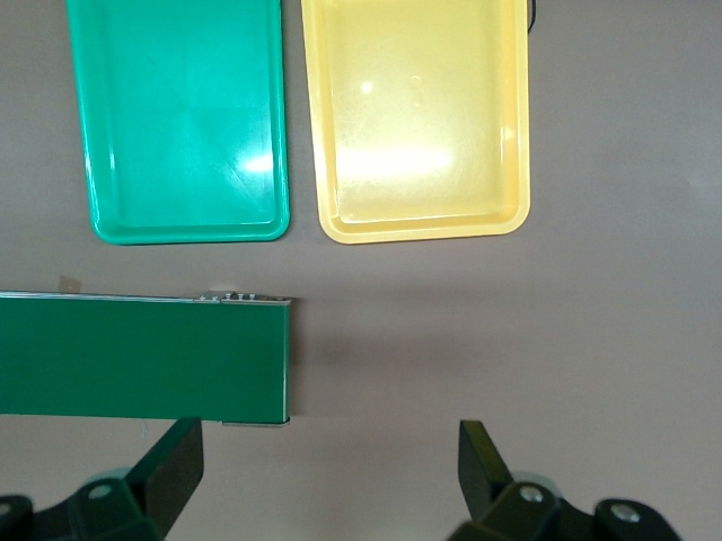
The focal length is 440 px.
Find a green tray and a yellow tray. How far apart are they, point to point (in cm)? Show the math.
Green tray: pixel (178, 78), depth ≈ 54.8 cm
Yellow tray: pixel (420, 92), depth ≈ 55.0 cm
Gap across the image ≈ 30.6 cm
Depth gap = 55.0 - 54.8 = 0.2 cm
Total distance = √(gap across the image² + depth gap²) = √(30.6² + 0.2²) = 30.6 cm
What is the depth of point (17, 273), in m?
0.58
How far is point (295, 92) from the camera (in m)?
0.55
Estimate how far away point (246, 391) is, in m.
0.54
